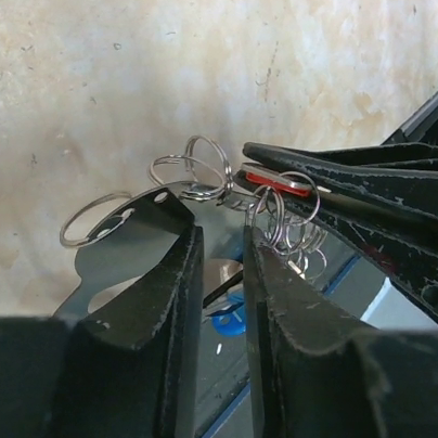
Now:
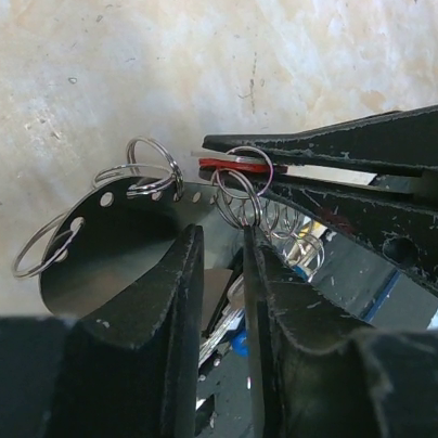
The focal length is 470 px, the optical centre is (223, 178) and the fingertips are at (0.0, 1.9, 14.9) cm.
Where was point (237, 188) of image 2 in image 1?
[272, 200]
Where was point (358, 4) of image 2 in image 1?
[369, 8]
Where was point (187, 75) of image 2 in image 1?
[216, 56]
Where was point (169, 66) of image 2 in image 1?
[203, 45]
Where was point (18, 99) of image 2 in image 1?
[66, 58]
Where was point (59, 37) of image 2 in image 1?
[111, 0]
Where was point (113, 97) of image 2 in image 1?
[150, 68]
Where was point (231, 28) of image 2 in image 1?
[261, 15]
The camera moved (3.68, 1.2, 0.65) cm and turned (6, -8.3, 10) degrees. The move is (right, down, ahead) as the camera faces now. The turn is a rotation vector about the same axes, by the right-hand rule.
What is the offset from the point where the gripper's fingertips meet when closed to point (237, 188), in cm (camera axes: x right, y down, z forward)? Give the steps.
Same point in image 1: (272, 200)
Lens distortion: small
Corrected for the turn = (272, 200) rotated by (-6, 8.3, -10) degrees = (351, 236)
Parallax in x = 351 − 237 = 114 px
Pixels from centre = 351 − 223 = 128 px
Depth = (focal length × move right − pixels from centre × move ahead) ÷ parallax = (470 × 3.68 − 128 × 0.65) ÷ 114 = (1729.6 − 83.2) ÷ 114 = 1646.4 ÷ 114 = 14.4 cm
Right of the camera = (x − centre x) × depth ÷ focal length = (237 − 223) × 14.4 ÷ 470 = 0.4 cm
Down from the camera = (y − centre y) × depth ÷ focal length = (188 − 178) × 14.4 ÷ 470 = 0.3 cm
From the fingertips = (right, down, depth) − fingertips = (0.4, 0.3, 14.4) − (0.0, 1.9, 14.9) = (0.4, -1.6, -0.5) cm
If I closed now, would that point be between the fingertips? maybe
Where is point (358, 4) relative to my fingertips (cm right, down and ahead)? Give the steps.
Same point in image 1: (369, 8)
Lens distortion: small
Corrected for the turn = (369, 8) rotated by (-6, 8.3, -10) degrees = (412, 26)
Parallax in x = 412 − 358 = 54 px
Pixels from centre = 412 − 223 = 189 px
Depth = (focal length × move right − pixels from centre × move ahead) ÷ parallax = (470 × 3.68 − 189 × 0.65) ÷ 54 = (1729.6 − 122.85) ÷ 54 = 1606.75 ÷ 54 = 29.8 cm
Right of the camera = (x − centre x) × depth ÷ focal length = (358 − 223) × 29.8 ÷ 470 = 8.6 cm
Down from the camera = (y − centre y) × depth ÷ focal length = (4 − 178) × 29.8 ÷ 470 = -11.0 cm
From the fingertips = (right, down, depth) − fingertips = (8.6, -11.0, 29.8) − (0.0, 1.9, 14.9) = (8.6, -12.9, 14.9) cm
If I closed now, would that point be between the fingertips? no
